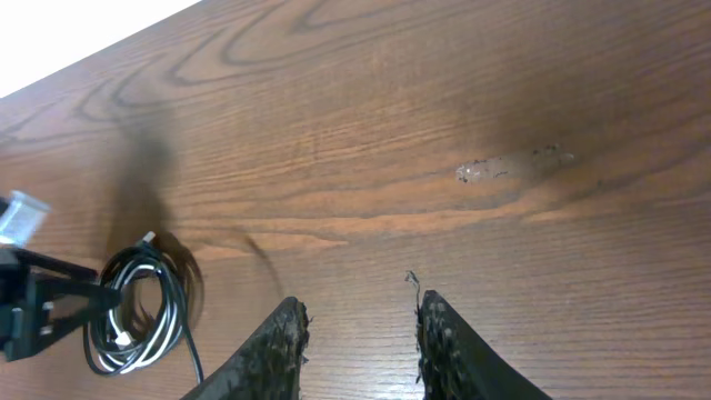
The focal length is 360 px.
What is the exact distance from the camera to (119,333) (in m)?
0.370

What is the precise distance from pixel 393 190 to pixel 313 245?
8.7 centimetres

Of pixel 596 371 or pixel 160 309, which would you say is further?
pixel 160 309

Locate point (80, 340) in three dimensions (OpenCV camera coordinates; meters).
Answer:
(-0.324, 0.170, 0.426)

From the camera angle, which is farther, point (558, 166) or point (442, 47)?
point (442, 47)

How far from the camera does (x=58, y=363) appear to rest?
0.434 meters

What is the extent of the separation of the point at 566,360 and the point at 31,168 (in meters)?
0.745

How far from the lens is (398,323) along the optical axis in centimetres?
28.0

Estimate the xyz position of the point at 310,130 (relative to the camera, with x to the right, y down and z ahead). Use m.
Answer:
(-0.041, -0.067, 0.356)

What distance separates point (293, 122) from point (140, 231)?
233mm

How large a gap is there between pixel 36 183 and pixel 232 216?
406 millimetres

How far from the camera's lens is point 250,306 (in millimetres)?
338

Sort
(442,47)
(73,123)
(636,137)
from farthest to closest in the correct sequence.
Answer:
(73,123) → (442,47) → (636,137)

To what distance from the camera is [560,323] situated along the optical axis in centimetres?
23.6

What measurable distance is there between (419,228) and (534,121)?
11.9 centimetres

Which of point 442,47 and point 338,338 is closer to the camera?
point 338,338

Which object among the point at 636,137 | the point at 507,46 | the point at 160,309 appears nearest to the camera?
the point at 636,137

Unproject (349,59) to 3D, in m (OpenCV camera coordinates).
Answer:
(-0.003, -0.138, 0.356)

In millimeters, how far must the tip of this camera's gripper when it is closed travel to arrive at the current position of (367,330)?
207

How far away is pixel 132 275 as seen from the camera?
389mm

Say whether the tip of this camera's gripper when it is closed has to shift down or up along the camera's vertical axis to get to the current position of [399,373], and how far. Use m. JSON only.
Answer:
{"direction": "down", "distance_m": 0.098}

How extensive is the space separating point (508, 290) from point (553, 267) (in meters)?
0.034

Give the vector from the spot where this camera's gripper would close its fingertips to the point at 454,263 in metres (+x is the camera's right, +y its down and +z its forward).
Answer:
(0.078, 0.015, 0.178)

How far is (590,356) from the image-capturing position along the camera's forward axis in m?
0.226

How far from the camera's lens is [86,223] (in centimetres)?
47.4

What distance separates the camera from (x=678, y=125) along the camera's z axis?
234 millimetres

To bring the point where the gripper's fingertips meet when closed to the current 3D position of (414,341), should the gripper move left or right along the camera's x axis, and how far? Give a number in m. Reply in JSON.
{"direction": "right", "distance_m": 0.048}
